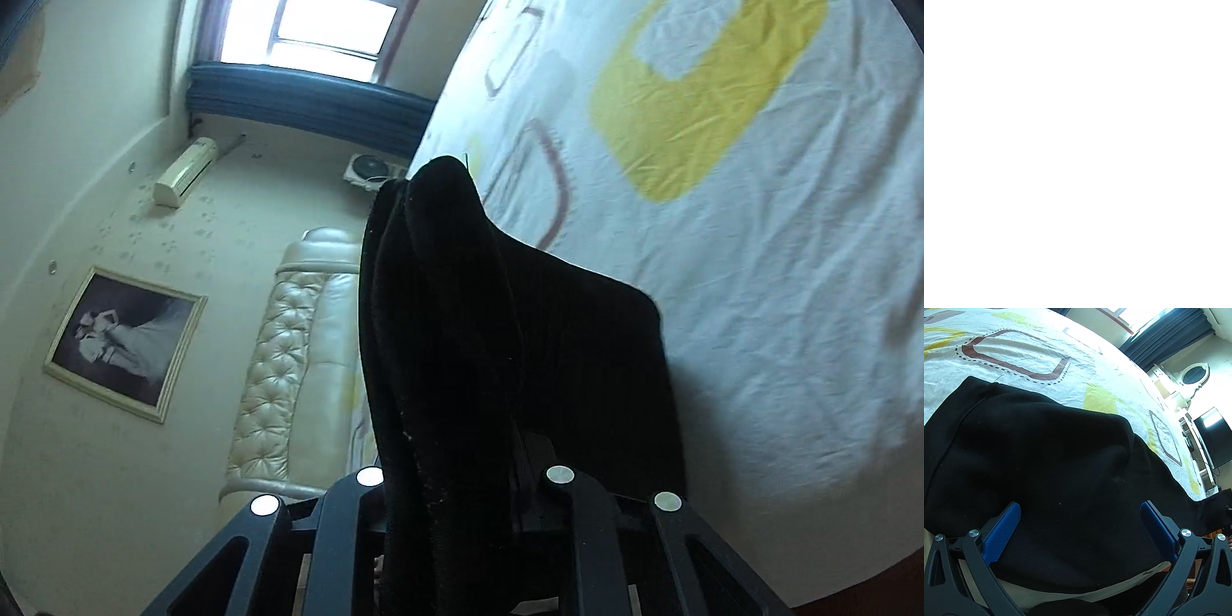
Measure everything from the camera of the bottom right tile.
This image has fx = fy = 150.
Looking at the patterned bedsheet located at (x=1034, y=350) and the point at (x=1102, y=422), what sits nearer the lens is the point at (x=1102, y=422).
The point at (x=1036, y=414) sits 12.0cm from the camera.
distance from the point at (x=1142, y=354) to the patterned bedsheet located at (x=1034, y=350) is roughly 302.9cm
Taking depth into account, the point at (x=1036, y=414) and the point at (x=1102, y=422) are 7.0cm apart.
Given the point at (x=1124, y=388) and the point at (x=1142, y=354), the farther one from the lens is the point at (x=1142, y=354).
